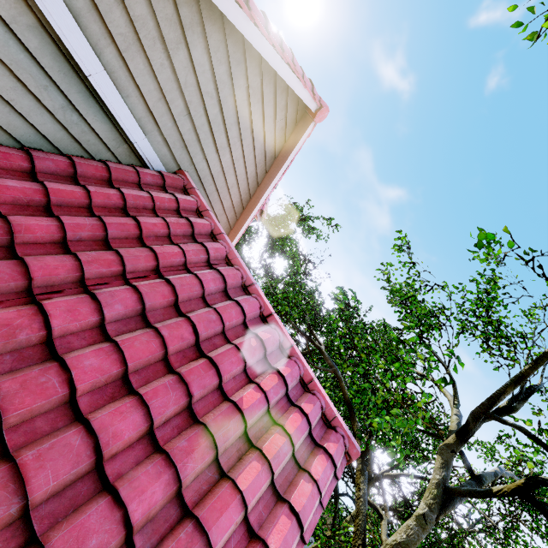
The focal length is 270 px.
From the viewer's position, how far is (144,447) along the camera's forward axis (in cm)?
236

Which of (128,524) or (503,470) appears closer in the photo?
(128,524)

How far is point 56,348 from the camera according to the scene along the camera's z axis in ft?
7.70

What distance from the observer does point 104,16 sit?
8.74 feet

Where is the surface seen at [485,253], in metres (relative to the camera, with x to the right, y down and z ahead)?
(2.50, -0.24, 3.23)

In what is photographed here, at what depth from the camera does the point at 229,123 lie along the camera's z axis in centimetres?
464

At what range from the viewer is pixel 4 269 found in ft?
7.79

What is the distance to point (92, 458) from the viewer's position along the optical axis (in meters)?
2.07

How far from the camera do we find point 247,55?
3.79 m

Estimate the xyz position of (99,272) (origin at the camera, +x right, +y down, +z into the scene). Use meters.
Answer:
(-1.86, -0.01, 2.92)

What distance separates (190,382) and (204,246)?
2063mm

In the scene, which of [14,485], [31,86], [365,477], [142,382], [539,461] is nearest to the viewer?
[14,485]

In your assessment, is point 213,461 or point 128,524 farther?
point 213,461

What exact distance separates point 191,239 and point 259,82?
2.67 metres

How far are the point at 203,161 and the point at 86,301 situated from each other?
11.2 ft

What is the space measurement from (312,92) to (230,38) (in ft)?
5.98

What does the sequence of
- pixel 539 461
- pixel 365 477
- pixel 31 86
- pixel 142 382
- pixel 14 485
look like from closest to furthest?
pixel 14 485, pixel 142 382, pixel 31 86, pixel 539 461, pixel 365 477

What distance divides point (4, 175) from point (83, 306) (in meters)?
1.76

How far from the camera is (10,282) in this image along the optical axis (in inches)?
93.2

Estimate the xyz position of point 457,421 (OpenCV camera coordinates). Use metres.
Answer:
(4.82, 3.88, 7.20)

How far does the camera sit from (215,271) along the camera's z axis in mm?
4027

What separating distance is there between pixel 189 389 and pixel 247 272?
2105 mm

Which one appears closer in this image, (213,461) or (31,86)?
(213,461)
